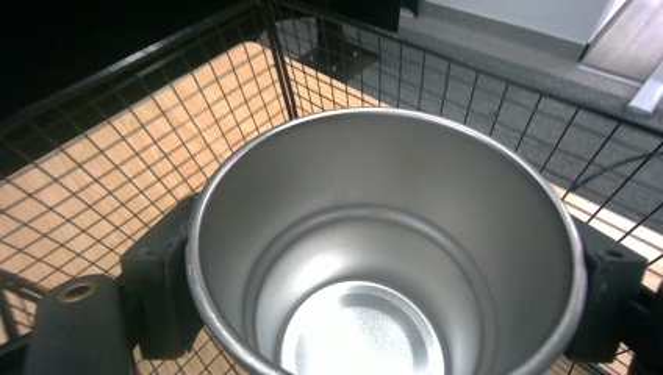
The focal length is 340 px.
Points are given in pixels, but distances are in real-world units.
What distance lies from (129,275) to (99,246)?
29.7cm

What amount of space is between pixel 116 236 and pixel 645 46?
187.9 cm

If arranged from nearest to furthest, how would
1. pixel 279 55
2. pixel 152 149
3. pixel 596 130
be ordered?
pixel 279 55 → pixel 152 149 → pixel 596 130

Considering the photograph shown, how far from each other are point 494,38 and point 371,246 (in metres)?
1.689

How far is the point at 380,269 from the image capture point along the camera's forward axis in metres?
0.119

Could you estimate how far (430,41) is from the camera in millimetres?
1551

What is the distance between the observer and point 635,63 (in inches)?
50.61

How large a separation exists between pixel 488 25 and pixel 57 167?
5.385 feet

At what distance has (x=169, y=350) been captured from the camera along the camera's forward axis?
6.7cm

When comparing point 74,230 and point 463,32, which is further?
point 463,32

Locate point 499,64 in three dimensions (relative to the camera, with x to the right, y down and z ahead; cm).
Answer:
(69.4, -50.3, 139.0)

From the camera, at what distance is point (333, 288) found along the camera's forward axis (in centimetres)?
12.1

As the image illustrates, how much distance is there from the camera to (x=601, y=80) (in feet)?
4.090

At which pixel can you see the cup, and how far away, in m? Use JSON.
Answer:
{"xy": [376, 258], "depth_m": 0.119}

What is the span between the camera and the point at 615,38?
139.9 centimetres

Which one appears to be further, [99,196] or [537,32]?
[537,32]

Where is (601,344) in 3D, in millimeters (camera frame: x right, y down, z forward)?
(52, 31, 65)

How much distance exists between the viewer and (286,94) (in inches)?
9.99
